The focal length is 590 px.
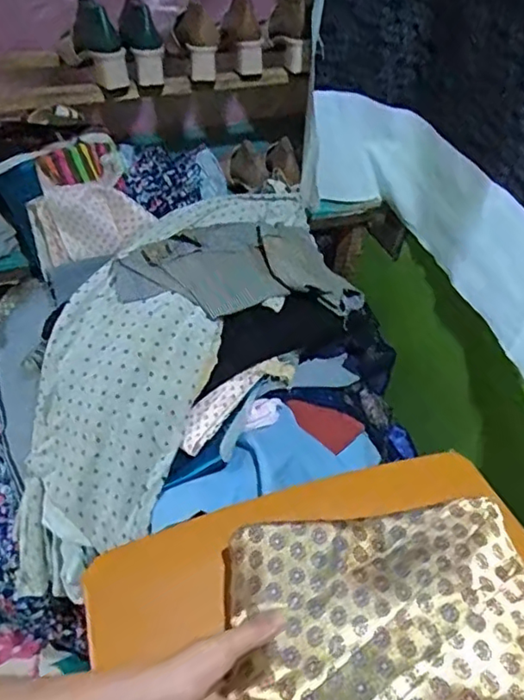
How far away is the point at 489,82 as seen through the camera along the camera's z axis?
91.5cm

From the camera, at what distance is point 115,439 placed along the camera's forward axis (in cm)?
83.9

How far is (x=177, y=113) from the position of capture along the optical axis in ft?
4.39

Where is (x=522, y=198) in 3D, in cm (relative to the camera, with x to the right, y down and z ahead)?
(39.3, -22.8, 87.5)

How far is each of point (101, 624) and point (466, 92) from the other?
933 millimetres

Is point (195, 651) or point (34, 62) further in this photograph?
point (34, 62)

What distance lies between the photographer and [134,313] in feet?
2.88

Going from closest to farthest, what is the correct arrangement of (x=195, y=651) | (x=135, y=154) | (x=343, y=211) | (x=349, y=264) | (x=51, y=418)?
(x=195, y=651) → (x=51, y=418) → (x=135, y=154) → (x=343, y=211) → (x=349, y=264)

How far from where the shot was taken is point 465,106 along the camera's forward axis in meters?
0.96

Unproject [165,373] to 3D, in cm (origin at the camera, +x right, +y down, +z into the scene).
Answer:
(-13.8, 3.4, 84.2)

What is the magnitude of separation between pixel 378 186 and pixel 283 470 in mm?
701

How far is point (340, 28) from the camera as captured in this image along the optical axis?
1061mm

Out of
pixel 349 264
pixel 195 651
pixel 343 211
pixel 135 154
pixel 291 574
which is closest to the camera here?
pixel 195 651

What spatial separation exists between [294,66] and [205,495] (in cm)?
78.6

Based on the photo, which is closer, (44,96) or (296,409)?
(296,409)

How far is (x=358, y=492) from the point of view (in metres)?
0.68

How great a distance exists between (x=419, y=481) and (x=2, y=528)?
2.405 ft

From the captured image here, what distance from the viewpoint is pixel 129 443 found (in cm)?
83.3

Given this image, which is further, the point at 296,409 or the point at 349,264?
the point at 349,264

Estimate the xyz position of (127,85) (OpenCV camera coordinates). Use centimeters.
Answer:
(-23.1, -45.5, 99.6)

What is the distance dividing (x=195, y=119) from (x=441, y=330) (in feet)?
2.46

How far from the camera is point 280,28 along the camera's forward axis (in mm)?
1136

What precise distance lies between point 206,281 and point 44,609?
2.079ft
